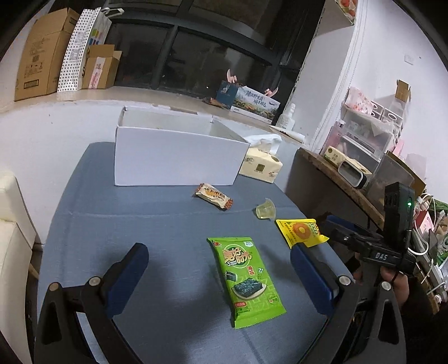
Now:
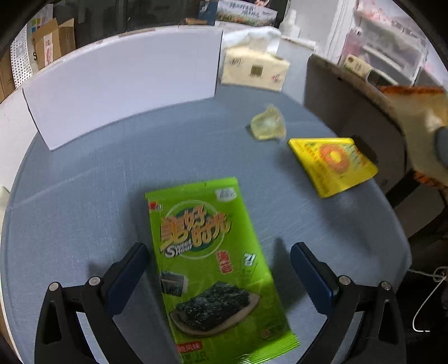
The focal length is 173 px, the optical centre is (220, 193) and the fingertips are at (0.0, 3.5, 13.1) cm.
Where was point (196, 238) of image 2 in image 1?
[238, 260]
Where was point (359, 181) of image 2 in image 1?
[315, 243]
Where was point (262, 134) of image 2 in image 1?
[262, 216]
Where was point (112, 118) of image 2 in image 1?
[165, 182]
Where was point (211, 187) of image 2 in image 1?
[241, 240]
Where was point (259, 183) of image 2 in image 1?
[260, 241]
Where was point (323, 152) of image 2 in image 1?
[295, 227]
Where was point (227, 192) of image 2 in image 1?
[248, 243]
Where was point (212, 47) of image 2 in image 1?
[239, 154]
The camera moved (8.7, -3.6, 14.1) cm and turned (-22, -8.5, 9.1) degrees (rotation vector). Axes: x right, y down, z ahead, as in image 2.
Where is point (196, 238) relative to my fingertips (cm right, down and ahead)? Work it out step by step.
In image 1: (238, 260)
Lens distortion: small
Corrected for the turn = (238, 260) rotated by (22, 8.5, -9.1) degrees = (268, 186)
Shift in x = 268 - 196 = 72 px
Pixels from centre = 268 - 220 = 48 px
Depth = (focal length · move right - pixels from centre · move ahead) / shift = (173 · 8.7 - 48 · 14.1) / 72 = (1505.1 - 676.8) / 72 = 828.3 / 72 = 11.5 cm
Right of the camera = (x - centre x) · depth / focal length = (196 - 220) · 11.5 / 173 = -1.6 cm
Down from the camera = (y - centre y) · depth / focal length = (238 - 193) · 11.5 / 173 = 3.0 cm
Offset = (right, down, depth) - fingertips = (-1.6, 3.0, 11.5) - (0.0, 3.5, 13.1) = (-1.6, -0.5, -1.6) cm
Is that point where the fingertips would close? yes
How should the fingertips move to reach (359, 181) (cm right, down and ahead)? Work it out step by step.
In image 1: (315, 243)
Lens distortion: too large to triangulate
Estimated depth ≈ 17.1 cm
Right of the camera ≈ 18.0 cm
Down from the camera ≈ -1.7 cm
Offset = (right, down, depth) - fingertips = (18.0, -1.7, 17.1) - (0.0, 3.5, 13.1) = (18.0, -5.2, 4.0) cm
Is that point where the fingertips would close? no
